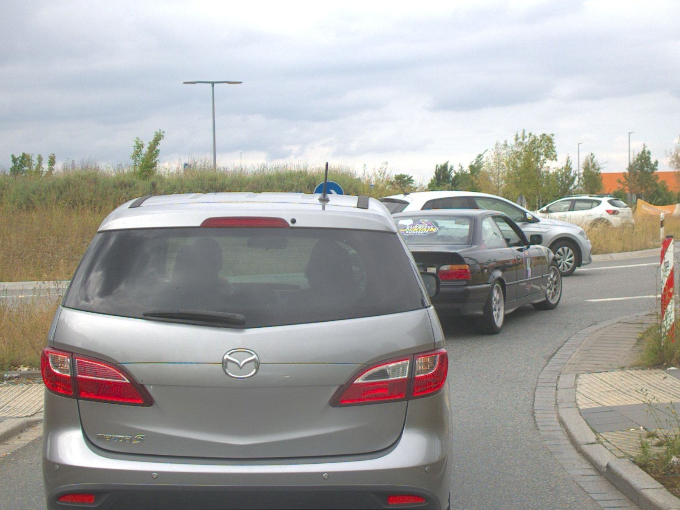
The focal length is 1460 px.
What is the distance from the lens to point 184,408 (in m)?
5.66

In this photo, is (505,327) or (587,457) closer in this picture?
(587,457)

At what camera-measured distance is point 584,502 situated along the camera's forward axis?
7.76m

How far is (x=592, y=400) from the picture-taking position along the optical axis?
11354 millimetres

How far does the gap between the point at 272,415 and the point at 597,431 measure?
4.38 meters

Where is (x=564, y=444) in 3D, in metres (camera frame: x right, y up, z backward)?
(1.45, -1.22, -9.46)

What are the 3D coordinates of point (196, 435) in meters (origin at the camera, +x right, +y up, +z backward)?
(-0.56, -0.71, -5.74)

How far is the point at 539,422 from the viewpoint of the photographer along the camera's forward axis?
1038 centimetres

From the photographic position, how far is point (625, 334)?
15.8m

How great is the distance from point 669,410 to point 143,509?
5777 millimetres

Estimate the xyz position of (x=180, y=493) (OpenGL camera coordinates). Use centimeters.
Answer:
(-61, -90, -555)

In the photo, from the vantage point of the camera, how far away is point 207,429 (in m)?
5.76

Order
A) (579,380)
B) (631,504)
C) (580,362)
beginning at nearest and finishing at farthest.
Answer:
(631,504), (579,380), (580,362)

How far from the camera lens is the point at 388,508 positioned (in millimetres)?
5644

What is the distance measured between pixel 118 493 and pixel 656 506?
2.90 metres

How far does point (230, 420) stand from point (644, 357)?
8619 millimetres

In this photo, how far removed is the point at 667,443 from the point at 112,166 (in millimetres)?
31210

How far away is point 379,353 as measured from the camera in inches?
223

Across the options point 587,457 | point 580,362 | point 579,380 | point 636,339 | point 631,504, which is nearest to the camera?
point 631,504

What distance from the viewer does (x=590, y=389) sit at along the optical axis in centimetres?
1206

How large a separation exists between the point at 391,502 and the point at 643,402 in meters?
5.88

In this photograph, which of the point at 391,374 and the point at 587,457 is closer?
the point at 391,374

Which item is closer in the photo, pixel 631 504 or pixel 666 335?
pixel 631 504
